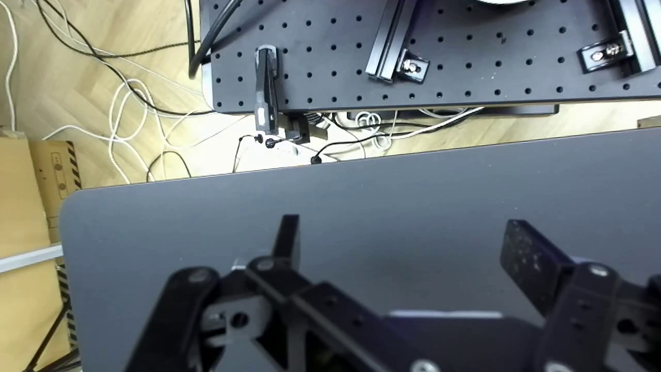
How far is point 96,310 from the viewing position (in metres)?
0.589

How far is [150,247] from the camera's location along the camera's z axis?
0.554 m

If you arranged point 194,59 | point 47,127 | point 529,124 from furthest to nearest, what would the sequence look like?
1. point 47,127
2. point 529,124
3. point 194,59

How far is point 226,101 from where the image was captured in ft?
1.599

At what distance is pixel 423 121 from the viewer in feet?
3.736

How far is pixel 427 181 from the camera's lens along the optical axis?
45.1 cm

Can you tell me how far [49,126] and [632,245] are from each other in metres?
1.892

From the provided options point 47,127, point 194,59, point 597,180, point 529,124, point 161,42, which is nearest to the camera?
point 597,180

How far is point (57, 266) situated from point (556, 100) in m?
1.645

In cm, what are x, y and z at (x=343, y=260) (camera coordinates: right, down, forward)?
(1.4, 9.3, 48.5)

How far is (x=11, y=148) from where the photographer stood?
129.7cm

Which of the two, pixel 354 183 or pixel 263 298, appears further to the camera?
pixel 354 183

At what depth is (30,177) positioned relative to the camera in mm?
1347

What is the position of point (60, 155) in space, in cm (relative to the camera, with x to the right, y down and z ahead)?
(-105.6, -12.6, 147.5)

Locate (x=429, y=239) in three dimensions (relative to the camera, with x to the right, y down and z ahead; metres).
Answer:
(0.118, 0.062, 0.457)

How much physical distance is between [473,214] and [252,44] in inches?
13.39

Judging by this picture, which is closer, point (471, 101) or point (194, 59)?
point (471, 101)

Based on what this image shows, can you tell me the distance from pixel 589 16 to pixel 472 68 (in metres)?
0.121

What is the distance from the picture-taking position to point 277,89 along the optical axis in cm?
47.0

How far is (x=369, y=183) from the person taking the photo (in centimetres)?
46.8

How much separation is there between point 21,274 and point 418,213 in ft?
4.688

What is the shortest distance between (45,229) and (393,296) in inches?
56.46

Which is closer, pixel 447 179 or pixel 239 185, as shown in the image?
pixel 447 179
